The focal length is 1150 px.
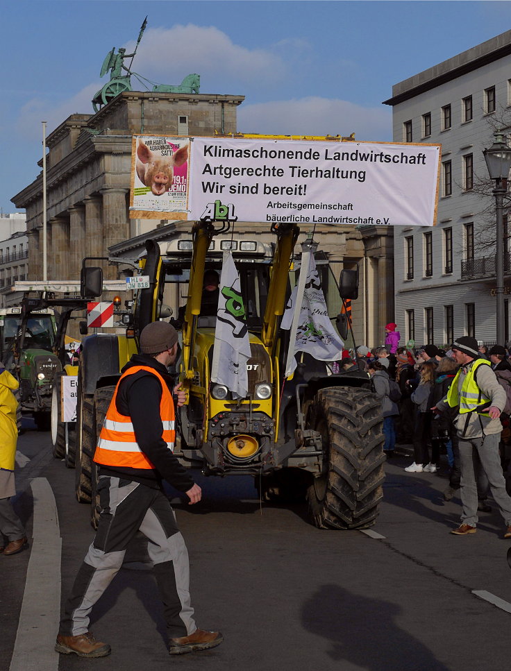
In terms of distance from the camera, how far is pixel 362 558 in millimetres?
9398

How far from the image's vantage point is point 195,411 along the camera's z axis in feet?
36.3

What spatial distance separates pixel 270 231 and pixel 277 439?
6.43ft

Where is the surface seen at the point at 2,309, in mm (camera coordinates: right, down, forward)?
(-7010, -712, 31875)

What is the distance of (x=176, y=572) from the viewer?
254 inches

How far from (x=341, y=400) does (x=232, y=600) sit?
3.25 metres

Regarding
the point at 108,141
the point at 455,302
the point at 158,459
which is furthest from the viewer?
the point at 108,141

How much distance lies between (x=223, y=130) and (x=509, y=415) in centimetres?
6591

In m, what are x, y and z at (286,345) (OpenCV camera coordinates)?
(0.30, 0.09, 11.07)

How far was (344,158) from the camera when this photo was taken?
10.4m

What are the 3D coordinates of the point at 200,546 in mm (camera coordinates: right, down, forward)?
(-473, 1831, 9984)

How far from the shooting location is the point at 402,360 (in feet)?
70.7

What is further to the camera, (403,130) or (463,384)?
(403,130)

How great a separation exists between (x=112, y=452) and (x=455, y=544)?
477cm

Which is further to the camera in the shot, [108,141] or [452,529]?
[108,141]

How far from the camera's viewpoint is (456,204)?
57312mm

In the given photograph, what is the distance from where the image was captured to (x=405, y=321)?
6369cm

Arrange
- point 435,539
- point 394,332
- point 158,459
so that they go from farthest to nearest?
point 394,332 → point 435,539 → point 158,459

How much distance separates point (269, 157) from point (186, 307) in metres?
1.78

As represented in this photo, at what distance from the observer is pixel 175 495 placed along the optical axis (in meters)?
13.5

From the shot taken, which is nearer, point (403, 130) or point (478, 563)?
point (478, 563)

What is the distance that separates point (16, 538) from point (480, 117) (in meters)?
48.5

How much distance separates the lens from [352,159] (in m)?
10.5
